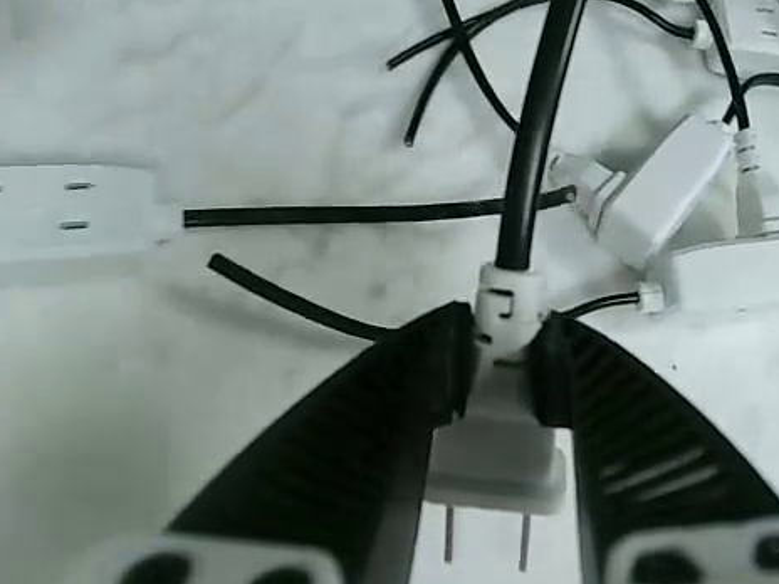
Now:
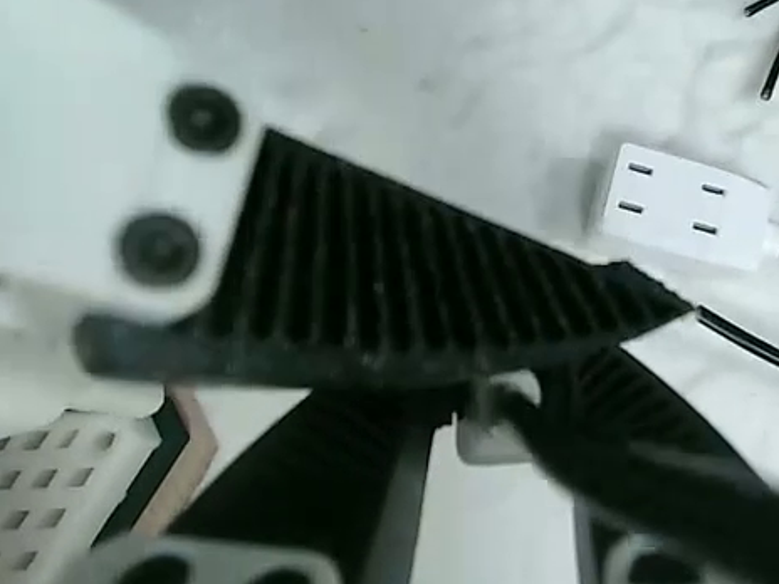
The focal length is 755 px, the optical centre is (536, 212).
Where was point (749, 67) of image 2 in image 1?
[394, 117]
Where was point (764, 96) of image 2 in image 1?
[408, 143]
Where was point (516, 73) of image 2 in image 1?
[144, 146]
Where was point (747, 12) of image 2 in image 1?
[389, 66]
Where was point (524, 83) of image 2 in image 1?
[154, 155]
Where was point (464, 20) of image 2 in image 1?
[81, 98]
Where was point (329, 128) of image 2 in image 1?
out of view
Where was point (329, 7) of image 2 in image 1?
out of view
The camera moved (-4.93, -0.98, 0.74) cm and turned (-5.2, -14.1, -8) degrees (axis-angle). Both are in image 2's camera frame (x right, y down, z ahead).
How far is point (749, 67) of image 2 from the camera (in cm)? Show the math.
Same point in image 1: (394, 117)
Lens distortion: small
Corrected for the turn = (394, 117) rotated by (5.2, 14.1, 8) degrees = (600, 42)
Parallax in x = 600 - 749 = -149 px
Pixels from centre = 600 - 536 = 64 px
Depth = (focal length * move right - pixels from centre * move ahead) / parallax = (755 * (-4.93) - 64 * 0.74) / (-149) = (-3722.15 - 47.36) / (-149) = -3769.51 / (-149) = 25.3 cm
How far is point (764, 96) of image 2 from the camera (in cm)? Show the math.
Same point in image 1: (408, 143)
Lens distortion: small
Corrected for the turn = (408, 143) rotated by (5.2, 14.1, 8) degrees = (610, 70)
Parallax in x = 610 - 764 = -154 px
Pixels from centre = 610 - 536 = 74 px
Depth = (focal length * move right - pixels from centre * move ahead) / parallax = (755 * (-4.93) - 74 * 0.74) / (-154) = (-3722.15 - 54.76) / (-154) = -3776.91 / (-154) = 24.5 cm
